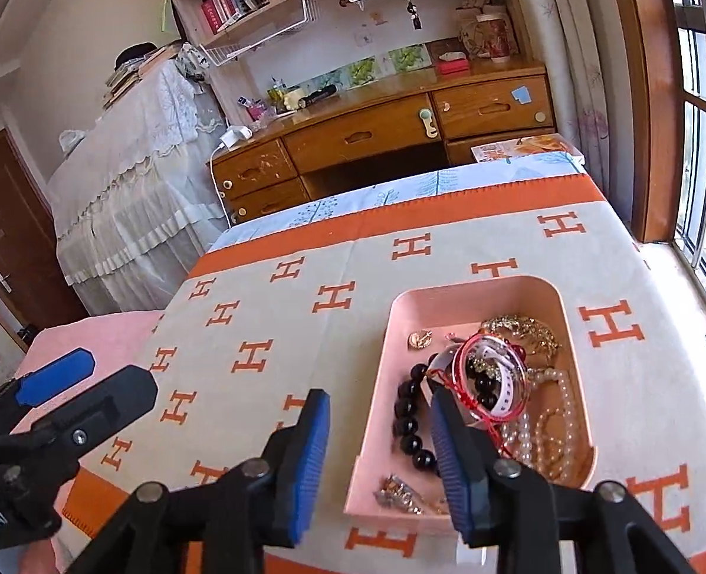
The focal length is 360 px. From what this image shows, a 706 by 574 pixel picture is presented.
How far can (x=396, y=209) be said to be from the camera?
499 mm

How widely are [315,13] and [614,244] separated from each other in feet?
4.93

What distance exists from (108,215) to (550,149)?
178.5 centimetres

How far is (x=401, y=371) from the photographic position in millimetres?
270

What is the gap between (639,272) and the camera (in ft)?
0.83

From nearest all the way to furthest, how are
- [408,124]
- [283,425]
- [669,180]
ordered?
1. [283,425]
2. [669,180]
3. [408,124]

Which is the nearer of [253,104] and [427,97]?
[427,97]

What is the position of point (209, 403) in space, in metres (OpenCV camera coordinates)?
(-0.152, 0.119, 0.342)

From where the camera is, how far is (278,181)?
1.21m

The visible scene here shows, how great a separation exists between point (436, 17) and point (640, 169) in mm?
991

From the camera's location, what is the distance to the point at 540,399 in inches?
8.40

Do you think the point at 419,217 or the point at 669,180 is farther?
the point at 669,180

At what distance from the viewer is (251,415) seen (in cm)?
30.9

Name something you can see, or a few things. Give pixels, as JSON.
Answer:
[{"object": "red cord bracelet", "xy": [496, 412]}, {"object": "pearl strand", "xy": [552, 424]}, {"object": "black bead bracelet", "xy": [408, 424]}]

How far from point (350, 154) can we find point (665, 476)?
43.75 inches

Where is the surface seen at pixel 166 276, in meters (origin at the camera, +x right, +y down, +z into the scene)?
(-0.887, -0.056, 1.554)

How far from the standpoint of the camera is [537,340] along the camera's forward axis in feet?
0.81

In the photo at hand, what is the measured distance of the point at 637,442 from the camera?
159 mm
